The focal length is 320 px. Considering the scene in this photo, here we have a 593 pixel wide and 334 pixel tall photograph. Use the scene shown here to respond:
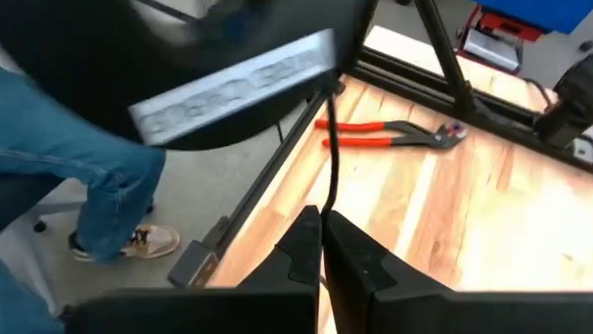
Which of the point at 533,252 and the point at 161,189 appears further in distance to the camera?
the point at 161,189

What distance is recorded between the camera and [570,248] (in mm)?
429

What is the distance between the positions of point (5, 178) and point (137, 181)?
25.7 centimetres

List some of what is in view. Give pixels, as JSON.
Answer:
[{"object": "cord", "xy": [334, 166]}]

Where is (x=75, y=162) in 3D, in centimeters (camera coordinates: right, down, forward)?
(-43.1, -1.0, 60.7)

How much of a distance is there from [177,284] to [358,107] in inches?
15.16

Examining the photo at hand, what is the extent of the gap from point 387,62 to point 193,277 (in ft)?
1.60

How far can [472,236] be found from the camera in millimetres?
424

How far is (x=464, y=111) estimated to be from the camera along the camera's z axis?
1.725ft

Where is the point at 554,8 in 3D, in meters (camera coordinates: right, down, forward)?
(1.194, -0.735, 1.473)

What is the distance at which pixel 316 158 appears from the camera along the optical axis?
46.8cm

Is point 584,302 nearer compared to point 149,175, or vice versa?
point 584,302

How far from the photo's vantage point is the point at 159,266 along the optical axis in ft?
3.39

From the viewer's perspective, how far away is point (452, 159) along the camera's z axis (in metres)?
0.49

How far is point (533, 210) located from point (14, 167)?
91.8 centimetres

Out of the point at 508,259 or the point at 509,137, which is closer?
the point at 508,259

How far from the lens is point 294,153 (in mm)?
468

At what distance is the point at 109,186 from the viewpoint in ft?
2.12
